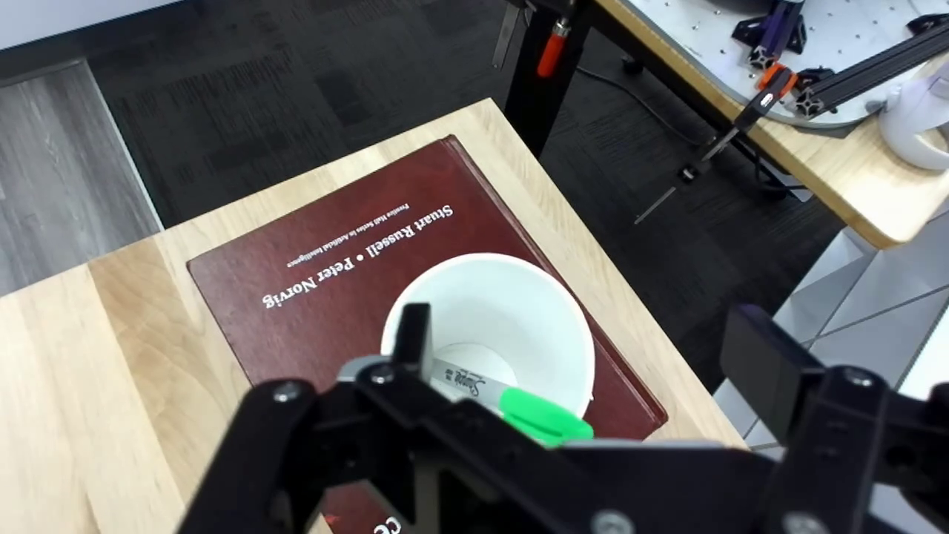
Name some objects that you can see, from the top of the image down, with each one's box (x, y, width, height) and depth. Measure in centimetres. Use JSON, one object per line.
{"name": "dark red book", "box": [188, 136, 479, 398], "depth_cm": 33.3}
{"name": "white mug", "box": [381, 253, 214, 164], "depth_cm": 28.2}
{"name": "green marker", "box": [431, 360, 163, 87], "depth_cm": 20.7}

